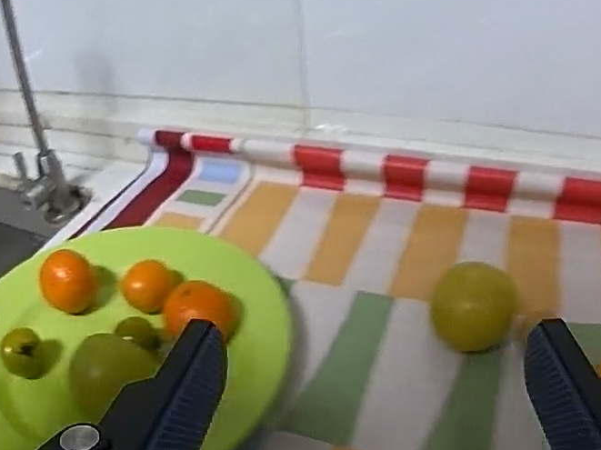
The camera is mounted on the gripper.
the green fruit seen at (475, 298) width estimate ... 46 mm.
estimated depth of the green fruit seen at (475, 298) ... 291 mm.
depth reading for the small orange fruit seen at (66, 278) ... 306 mm.
